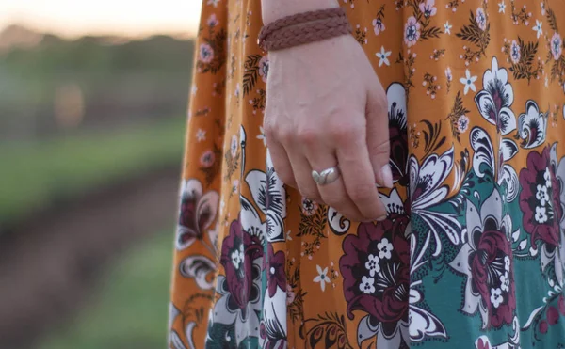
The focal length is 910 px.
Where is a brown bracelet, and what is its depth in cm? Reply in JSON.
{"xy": [303, 28], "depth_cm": 64.1}
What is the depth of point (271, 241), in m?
0.699
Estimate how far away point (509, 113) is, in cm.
71.4
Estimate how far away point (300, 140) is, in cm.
63.6
